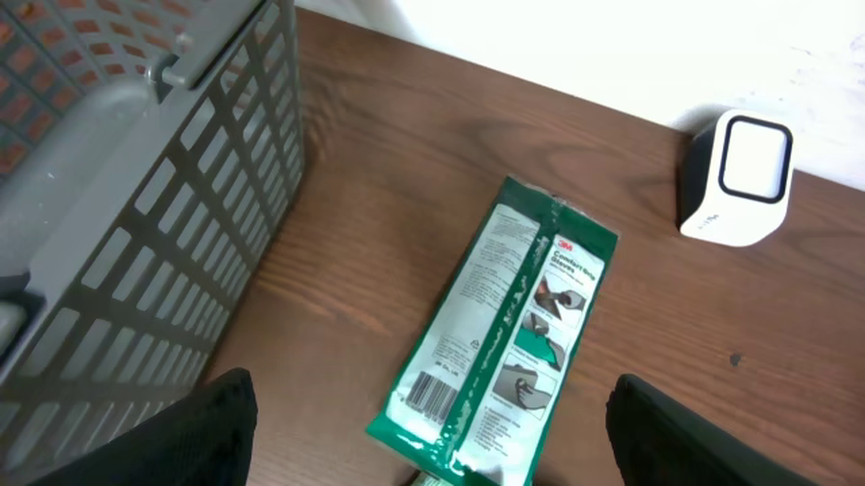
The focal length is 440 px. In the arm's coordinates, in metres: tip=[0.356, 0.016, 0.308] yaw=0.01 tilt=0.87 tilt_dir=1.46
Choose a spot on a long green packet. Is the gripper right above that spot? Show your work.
Long green packet: pixel (464, 417)
Where the gripper would land: (384, 420)
Error right in the picture: about 0.065 m
Error up in the picture: about 0.002 m
Picture right, in the arm's axes = (cos(yaw), sin(yaw)) = (cos(0.01), sin(0.01)) = (1.000, 0.010)
Picture up, in the arm's axes = (-sin(yaw), cos(yaw)) = (-0.010, 1.000)
Move = error right * picture right + error up * picture up = 0.065 * (1.000, 0.010) + 0.002 * (-0.010, 1.000) = (0.065, 0.003) m
New position = tip + move = (0.356, 0.016) + (0.065, 0.003) = (0.421, 0.019) m
Length of the move = sqrt(0.065^2 + 0.003^2) = 0.065 m
Lined up (within 0.02 m)? 0.065 >= 0.02, so no
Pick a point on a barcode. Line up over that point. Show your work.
Barcode: pixel (430, 398)
Where the gripper would land: (384, 420)
Error right in the picture: about 0.037 m
Error up in the picture: about 0.018 m
Picture right, in the arm's axes = (cos(yaw), sin(yaw)) = (cos(0.01), sin(0.01)) = (1.000, 0.010)
Picture up, in the arm's axes = (-sin(yaw), cos(yaw)) = (-0.010, 1.000)
Move = error right * picture right + error up * picture up = 0.037 * (1.000, 0.010) + 0.018 * (-0.010, 1.000) = (0.037, 0.018) m
New position = tip + move = (0.356, 0.016) + (0.037, 0.018) = (0.393, 0.034) m
Length of the move = sqrt(0.037^2 + 0.018^2) = 0.041 m
Lined up already (within 0.02 m)? 0.041 >= 0.02, so no
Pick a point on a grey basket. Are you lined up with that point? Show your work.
Grey basket: pixel (142, 261)
Where the gripper would land: (384, 420)
Error right in the picture: about -0.120 m
Error up in the picture: about 0.064 m
Picture right, in the arm's axes = (cos(yaw), sin(yaw)) = (cos(0.01), sin(0.01)) = (1.000, 0.010)
Picture up, in the arm's axes = (-sin(yaw), cos(yaw)) = (-0.010, 1.000)
Move = error right * picture right + error up * picture up = -0.120 * (1.000, 0.010) + 0.064 * (-0.010, 1.000) = (-0.121, 0.063) m
New position = tip + move = (0.356, 0.016) + (-0.121, 0.063) = (0.235, 0.079) m
Length of the move = sqrt((-0.121)^2 + 0.063^2) = 0.136 m
Lined up (within 0.02 m)? 0.136 >= 0.02, so no
